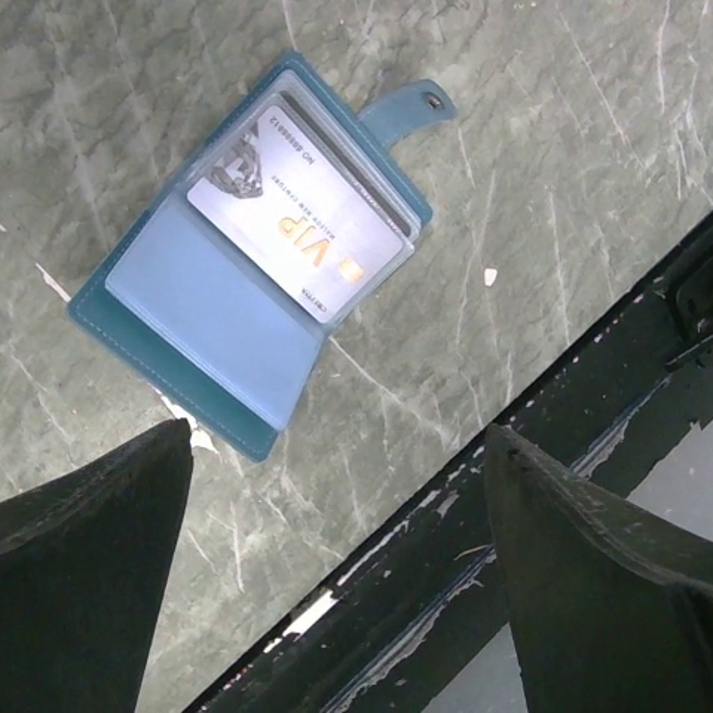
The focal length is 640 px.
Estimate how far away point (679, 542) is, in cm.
8.1
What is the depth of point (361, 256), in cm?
29.7
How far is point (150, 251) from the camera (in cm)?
25.0
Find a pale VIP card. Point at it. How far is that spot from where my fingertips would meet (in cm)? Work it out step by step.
Where the fingertips would meet: at (335, 436), depth ~ 14.9 cm
Pale VIP card: at (274, 193), depth ~ 27.6 cm
Ahead = object depth - fingertip depth = 27.6 - 14.9 = 12.7 cm
Right of the fingertips ~ -3.2 cm
Down from the fingertips ~ -8.9 cm
Distance = sqrt(ahead**2 + right**2 + down**2) = sqrt(12.7**2 + (-3.2)**2 + (-8.9)**2) = 15.8 cm
